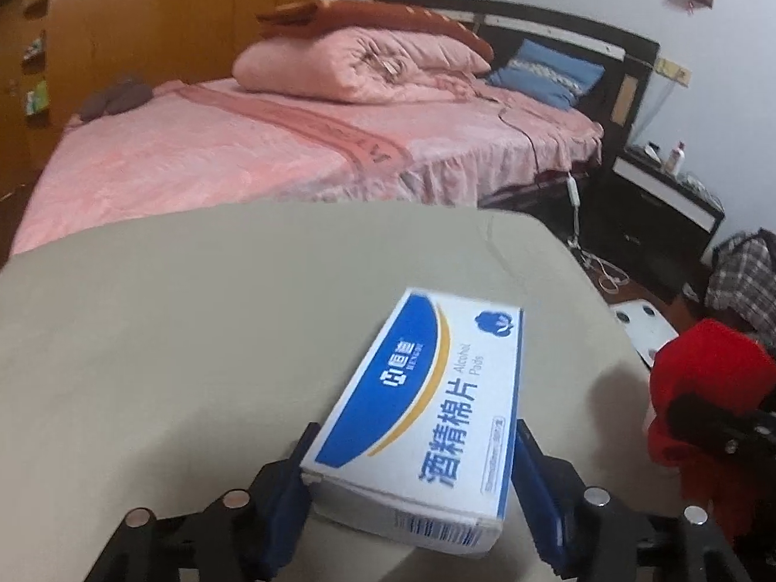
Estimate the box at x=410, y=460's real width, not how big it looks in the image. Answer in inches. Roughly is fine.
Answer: My estimate is 2 in.
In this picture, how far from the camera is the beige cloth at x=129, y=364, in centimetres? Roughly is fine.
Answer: About 14 cm from the camera.
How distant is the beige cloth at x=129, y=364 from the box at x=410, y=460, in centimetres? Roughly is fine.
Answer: It's about 16 cm.
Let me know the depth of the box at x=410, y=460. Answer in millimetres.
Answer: 91 mm, roughly.
